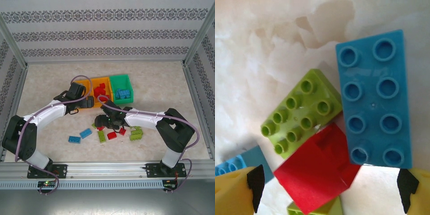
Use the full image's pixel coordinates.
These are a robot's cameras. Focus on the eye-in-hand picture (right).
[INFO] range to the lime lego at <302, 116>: 115 millimetres.
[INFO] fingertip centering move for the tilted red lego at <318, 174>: 7 millimetres left and 0 millimetres up.
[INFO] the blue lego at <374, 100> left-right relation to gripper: Right.
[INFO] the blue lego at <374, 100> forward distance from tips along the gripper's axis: 8 millimetres.
